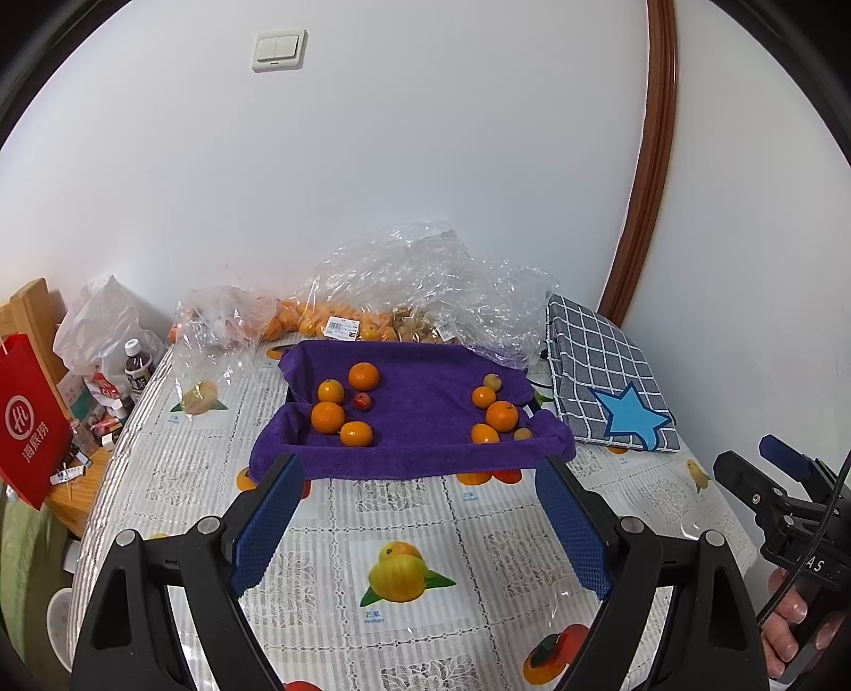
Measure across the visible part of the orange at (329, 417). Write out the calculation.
Actual size ≈ 4.0 cm
Edges: (310, 417), (344, 417)
Apparent size = 344 − 310 = 34 px
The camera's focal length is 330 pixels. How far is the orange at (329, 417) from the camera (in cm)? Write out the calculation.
Distance = focal length × actual size ÷ apparent size = 330 × 4.0 ÷ 34 = 38.8 cm
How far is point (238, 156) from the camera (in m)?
0.418
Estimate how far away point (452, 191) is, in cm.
54.6
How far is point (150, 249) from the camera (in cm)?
46.0
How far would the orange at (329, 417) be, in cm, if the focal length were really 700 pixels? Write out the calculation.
Distance = focal length × actual size ÷ apparent size = 700 × 4.0 ÷ 34 = 82.4 cm
